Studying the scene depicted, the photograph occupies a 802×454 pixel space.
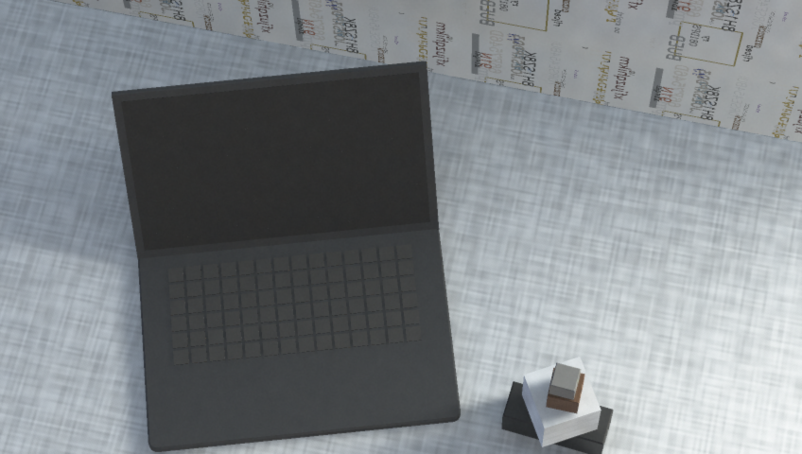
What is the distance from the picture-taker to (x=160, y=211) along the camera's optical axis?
232.5cm

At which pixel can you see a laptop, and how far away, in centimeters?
(287, 255), 235.2 centimeters

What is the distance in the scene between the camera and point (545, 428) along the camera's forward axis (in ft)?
7.130

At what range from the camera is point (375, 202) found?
233.9 cm

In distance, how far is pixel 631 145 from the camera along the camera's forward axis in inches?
94.95

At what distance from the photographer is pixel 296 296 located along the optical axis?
91.80 inches

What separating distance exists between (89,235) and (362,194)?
1.003ft

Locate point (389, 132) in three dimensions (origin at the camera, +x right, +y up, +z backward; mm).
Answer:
(-12, 99, -2296)

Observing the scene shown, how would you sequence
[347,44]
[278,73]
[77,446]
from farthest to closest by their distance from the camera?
[347,44], [278,73], [77,446]

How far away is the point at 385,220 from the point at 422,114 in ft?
0.438

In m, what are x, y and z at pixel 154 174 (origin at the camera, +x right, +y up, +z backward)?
(-0.260, 0.055, -2.301)

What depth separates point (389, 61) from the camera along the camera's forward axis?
263.4 cm

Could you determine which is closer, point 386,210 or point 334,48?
point 386,210

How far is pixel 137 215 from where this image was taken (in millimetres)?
2326

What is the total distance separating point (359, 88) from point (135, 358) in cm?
37.5

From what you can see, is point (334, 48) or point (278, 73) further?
point (334, 48)

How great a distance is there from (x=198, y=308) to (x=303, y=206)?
156 mm

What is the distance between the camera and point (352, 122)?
2286 mm
